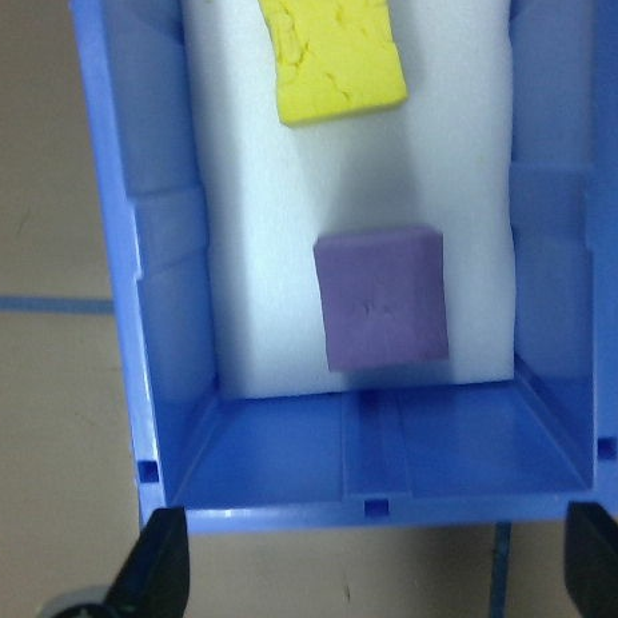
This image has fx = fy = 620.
The purple block seen at (x=383, y=298) measures 6 cm across.
The depth of the yellow block seen at (x=330, y=43) is 27 cm.
The real-world distance between the yellow block seen at (x=330, y=43) and the purple block seen at (x=383, y=298) is approximately 12 cm.
